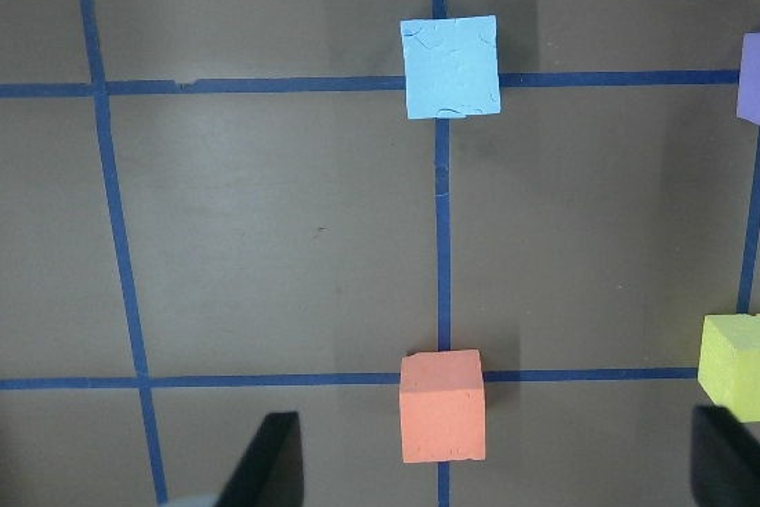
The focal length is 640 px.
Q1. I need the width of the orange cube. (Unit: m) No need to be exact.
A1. Something like 0.06 metres.

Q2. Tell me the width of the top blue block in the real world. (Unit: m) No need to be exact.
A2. roughly 0.06 metres

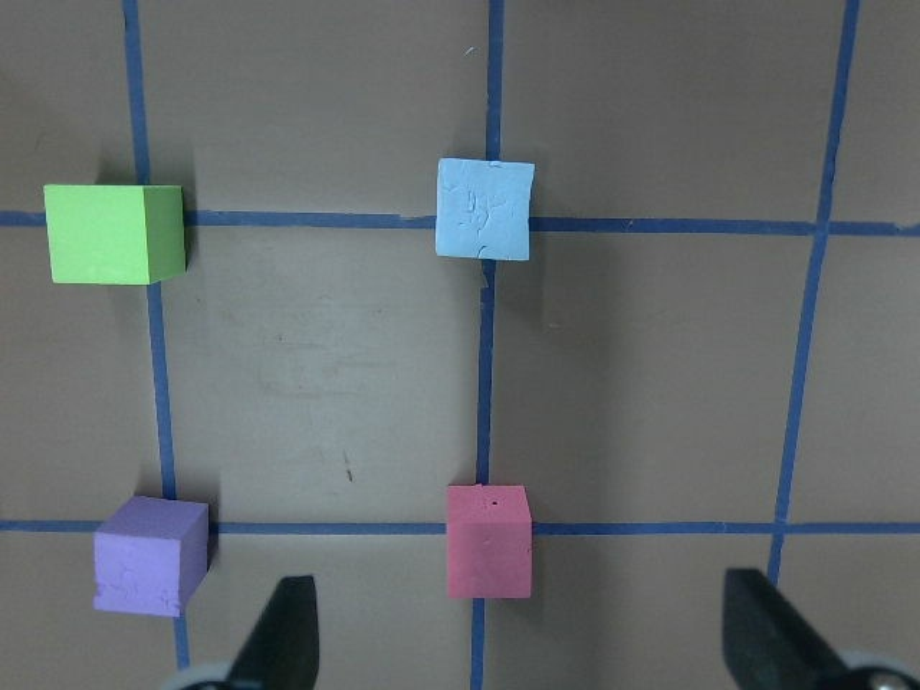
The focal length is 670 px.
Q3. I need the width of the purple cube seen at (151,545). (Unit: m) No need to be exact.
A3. Something like 0.08 metres.

